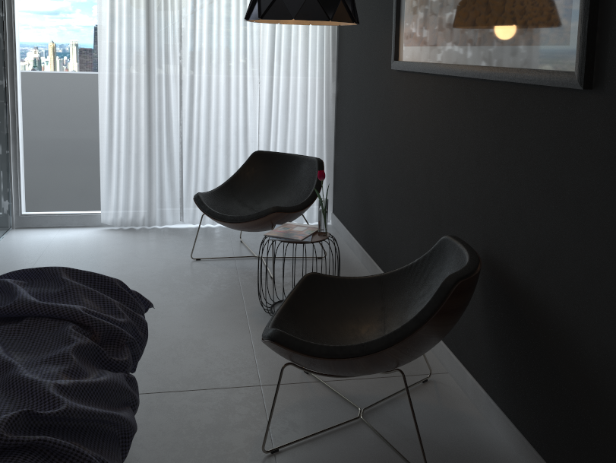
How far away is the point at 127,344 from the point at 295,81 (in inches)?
136

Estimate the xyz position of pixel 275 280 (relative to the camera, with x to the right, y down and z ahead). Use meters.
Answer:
(-0.20, 0.30, 4.27)

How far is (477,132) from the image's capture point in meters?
2.71

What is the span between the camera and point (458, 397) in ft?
9.55

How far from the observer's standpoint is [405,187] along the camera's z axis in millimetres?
3664

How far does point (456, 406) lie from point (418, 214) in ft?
3.35

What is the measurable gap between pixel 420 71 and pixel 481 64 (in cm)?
67

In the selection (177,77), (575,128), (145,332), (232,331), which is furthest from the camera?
(177,77)

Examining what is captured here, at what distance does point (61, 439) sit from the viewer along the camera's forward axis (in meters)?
1.68

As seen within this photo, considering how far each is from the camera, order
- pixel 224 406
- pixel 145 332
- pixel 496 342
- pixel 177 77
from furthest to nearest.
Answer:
pixel 177 77
pixel 224 406
pixel 496 342
pixel 145 332

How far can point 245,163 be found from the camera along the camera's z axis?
4.89m

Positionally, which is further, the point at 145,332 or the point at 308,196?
the point at 308,196

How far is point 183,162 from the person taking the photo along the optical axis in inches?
210

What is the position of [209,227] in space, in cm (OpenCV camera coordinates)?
(-79, -3, 544)

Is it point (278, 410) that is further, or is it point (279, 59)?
point (279, 59)

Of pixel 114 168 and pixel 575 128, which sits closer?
pixel 575 128

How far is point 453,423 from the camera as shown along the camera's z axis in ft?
8.94

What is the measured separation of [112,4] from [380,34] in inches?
83.0

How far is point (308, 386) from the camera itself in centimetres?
298

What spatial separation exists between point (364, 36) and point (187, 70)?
1.52m

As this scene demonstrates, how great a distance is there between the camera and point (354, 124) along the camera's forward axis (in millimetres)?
4790

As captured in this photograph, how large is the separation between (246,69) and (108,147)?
1213mm

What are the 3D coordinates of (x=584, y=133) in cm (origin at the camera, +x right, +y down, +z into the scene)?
(83, -29, 196)
